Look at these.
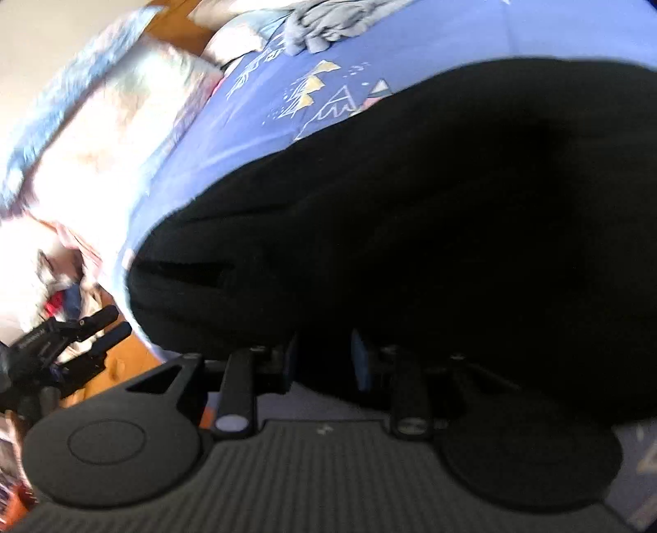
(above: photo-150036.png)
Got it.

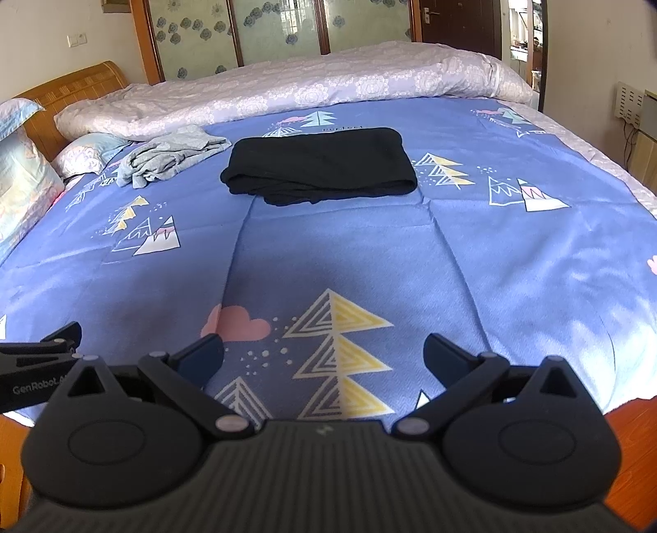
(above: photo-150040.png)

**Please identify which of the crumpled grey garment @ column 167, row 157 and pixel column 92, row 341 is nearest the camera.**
pixel column 92, row 341

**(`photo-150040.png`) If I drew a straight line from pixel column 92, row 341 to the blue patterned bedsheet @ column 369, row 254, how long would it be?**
about 33.2 cm

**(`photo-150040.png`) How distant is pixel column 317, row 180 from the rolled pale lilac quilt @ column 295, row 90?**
about 60.3 cm

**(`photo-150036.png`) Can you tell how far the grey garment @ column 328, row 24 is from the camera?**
about 36.7 cm

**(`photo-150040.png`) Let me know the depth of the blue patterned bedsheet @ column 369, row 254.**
about 32.6 cm

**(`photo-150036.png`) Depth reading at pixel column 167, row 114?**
about 64.2 cm

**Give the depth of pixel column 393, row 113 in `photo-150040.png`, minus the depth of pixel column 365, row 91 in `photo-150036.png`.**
39.6 cm

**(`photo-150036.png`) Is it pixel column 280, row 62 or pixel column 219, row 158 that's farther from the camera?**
pixel column 280, row 62

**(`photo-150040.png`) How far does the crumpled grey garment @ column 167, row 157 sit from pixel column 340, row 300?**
about 52.5 cm

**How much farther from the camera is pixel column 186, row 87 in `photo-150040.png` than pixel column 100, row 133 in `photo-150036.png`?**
71.6 cm

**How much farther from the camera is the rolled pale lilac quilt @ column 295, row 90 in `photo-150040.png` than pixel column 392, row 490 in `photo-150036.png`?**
79.1 cm

